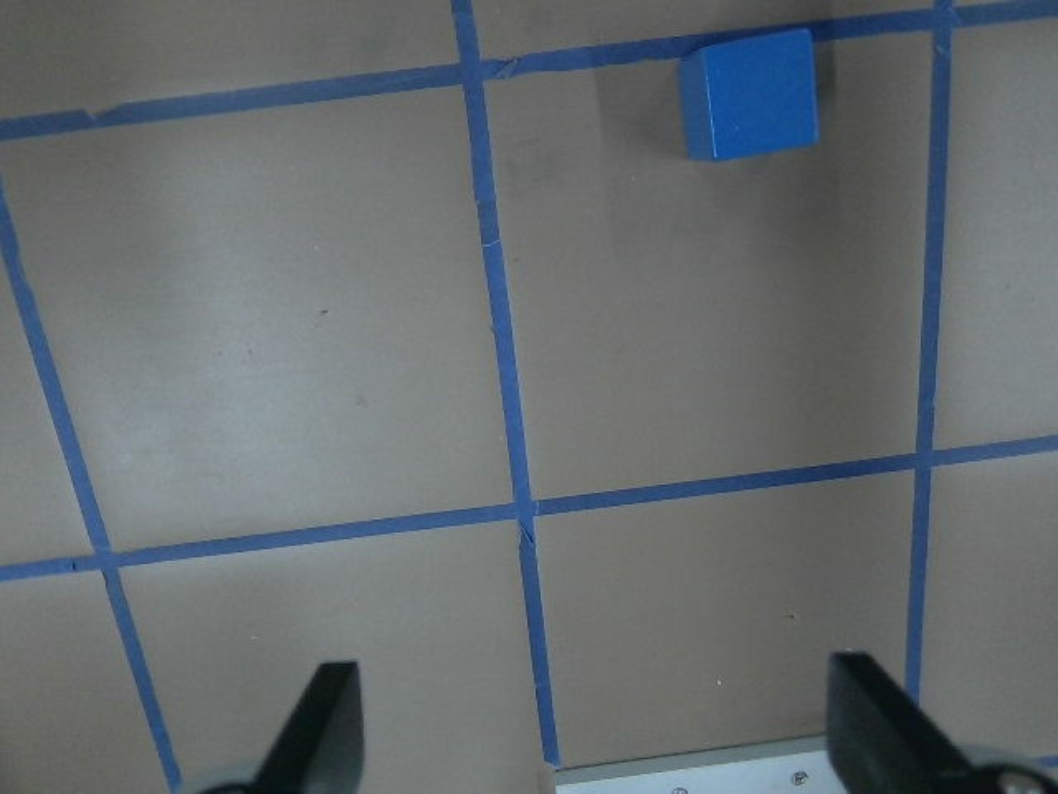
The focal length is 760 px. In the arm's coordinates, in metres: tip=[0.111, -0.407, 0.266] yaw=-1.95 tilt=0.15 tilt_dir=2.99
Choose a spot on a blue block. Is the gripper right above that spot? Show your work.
Blue block: at (748, 91)
Where the gripper would land: (538, 384)
Gap right in the image ≈ 0.093 m
Gap up in the image ≈ 0.146 m
Image right, in the arm's axes = (cos(yaw), sin(yaw)) = (cos(-1.95), sin(-1.95)) = (-0.370, -0.929)
Image up, in the arm's axes = (-sin(yaw), cos(yaw)) = (0.929, -0.370)
Move = gap right × image right + gap up × image up = 0.093 × (-0.370, -0.929) + 0.146 × (0.929, -0.370) = (0.101, -0.140) m
Goal = tip + move = (0.111, -0.407) + (0.101, -0.140) = (0.212, -0.547) m
Distance to move = √(0.101² + (-0.140)²) = 0.173 m
Lined up (within 0.02 m)? 0.173 ≥ 0.02, so no
